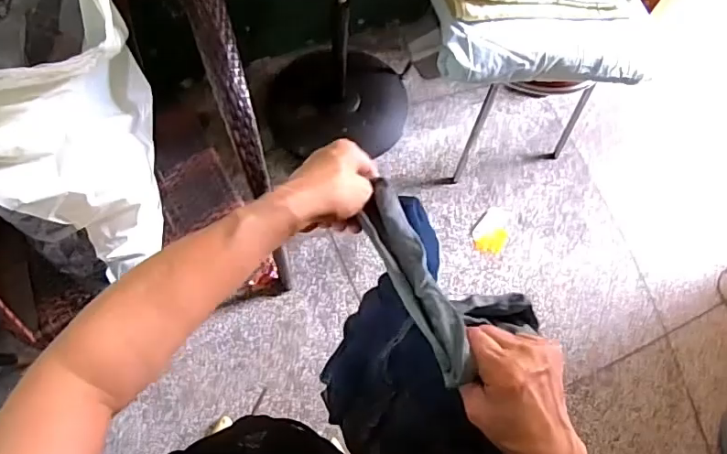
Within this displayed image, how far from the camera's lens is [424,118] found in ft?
5.341

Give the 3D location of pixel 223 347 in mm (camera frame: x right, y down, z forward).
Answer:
(-342, 287, 1325)

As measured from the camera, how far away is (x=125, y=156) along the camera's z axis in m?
0.826

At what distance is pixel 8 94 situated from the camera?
1.681ft

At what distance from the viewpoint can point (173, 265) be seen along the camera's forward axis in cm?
35.7

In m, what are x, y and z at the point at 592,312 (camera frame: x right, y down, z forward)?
(0.631, 0.217, 1.457)

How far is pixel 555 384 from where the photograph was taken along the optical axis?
14.12 inches

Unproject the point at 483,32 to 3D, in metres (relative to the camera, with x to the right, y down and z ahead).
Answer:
(0.214, -0.361, 0.976)

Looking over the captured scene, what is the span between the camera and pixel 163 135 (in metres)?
1.103

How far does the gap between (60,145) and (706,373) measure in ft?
5.585

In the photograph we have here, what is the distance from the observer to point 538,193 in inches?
61.49

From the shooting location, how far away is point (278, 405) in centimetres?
131.6

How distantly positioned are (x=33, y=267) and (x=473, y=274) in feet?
3.430

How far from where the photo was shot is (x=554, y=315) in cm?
140.8
